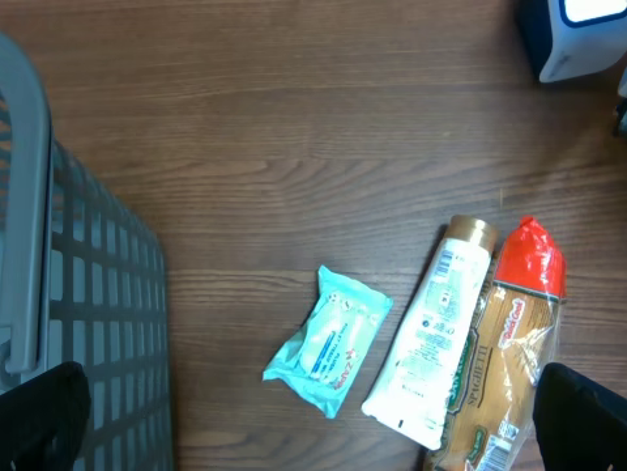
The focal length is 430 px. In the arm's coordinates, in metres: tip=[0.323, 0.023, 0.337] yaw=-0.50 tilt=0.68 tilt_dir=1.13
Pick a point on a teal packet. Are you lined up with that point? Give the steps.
Teal packet: at (316, 361)
Where the gripper would land if it went straight down: (318, 347)
Offset right in the picture ≈ -0.002 m
Offset up in the picture ≈ -0.013 m
Picture right, in the arm's axes = (cos(yaw), sin(yaw)) = (cos(-0.50), sin(-0.50)) = (0.878, -0.479)
Picture up, in the arm's axes = (-sin(yaw), cos(yaw)) = (0.479, 0.878)
Move = offset right × picture right + offset up × picture up = -0.002 × (0.878, -0.479) + (-0.013) × (0.479, 0.878) = (-0.008, -0.010) m
Goal = tip + move = (0.323, 0.023) + (-0.008, -0.010) = (0.315, 0.013) m
Length of the move = √((-0.008)² + (-0.010)²) = 0.013 m
Lined up (within 0.02 m)? 0.013 < 0.02, so yes
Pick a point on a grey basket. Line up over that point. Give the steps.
Grey basket: at (25, 259)
Where the gripper would land if it went straight down: (318, 347)
Offset right in the picture ≈ -0.117 m
Offset up in the picture ≈ 0.040 m
Picture right, in the arm's axes = (cos(yaw), sin(yaw)) = (cos(-0.50), sin(-0.50)) = (0.878, -0.479)
Picture up, in the arm's axes = (-sin(yaw), cos(yaw)) = (0.479, 0.878)
Move = offset right × picture right + offset up × picture up = -0.117 × (0.878, -0.479) + 0.040 × (0.479, 0.878) = (-0.084, 0.091) m
Goal = tip + move = (0.323, 0.023) + (-0.084, 0.091) = (0.239, 0.114) m
Length of the move = √((-0.084)² + 0.091²) = 0.124 m
Lined up to begin with (within 0.02 m)? 0.124 ≥ 0.02, so no
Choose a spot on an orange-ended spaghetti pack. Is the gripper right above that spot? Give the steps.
Orange-ended spaghetti pack: at (514, 334)
Where the gripper would land if it went straight down: (318, 347)
Offset right in the picture ≈ 0.175 m
Offset up in the picture ≈ 0.014 m
Picture right, in the arm's axes = (cos(yaw), sin(yaw)) = (cos(-0.50), sin(-0.50)) = (0.878, -0.479)
Picture up, in the arm's axes = (-sin(yaw), cos(yaw)) = (0.479, 0.878)
Move = offset right × picture right + offset up × picture up = 0.175 × (0.878, -0.479) + 0.014 × (0.479, 0.878) = (0.160, -0.072) m
Goal = tip + move = (0.323, 0.023) + (0.160, -0.072) = (0.483, -0.049) m
Length of the move = √(0.160² + (-0.072)²) = 0.175 m
Lined up (within 0.02 m)? 0.175 ≥ 0.02, so no
